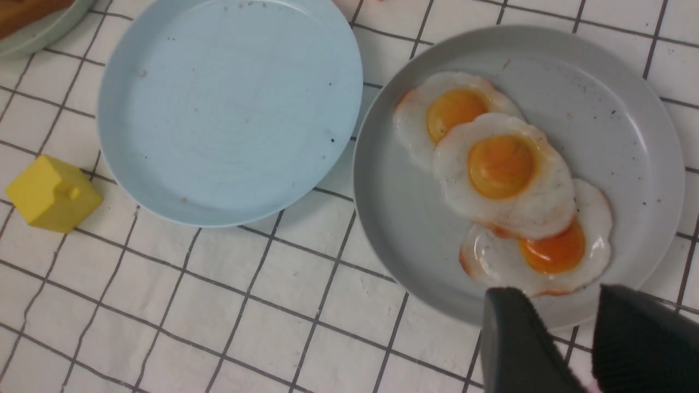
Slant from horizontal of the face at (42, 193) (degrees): 1
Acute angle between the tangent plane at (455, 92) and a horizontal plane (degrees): 15
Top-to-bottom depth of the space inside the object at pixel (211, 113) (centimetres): 1.5
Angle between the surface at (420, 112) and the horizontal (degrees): 13
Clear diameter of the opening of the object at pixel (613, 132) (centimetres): 17.7
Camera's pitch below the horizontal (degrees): 72
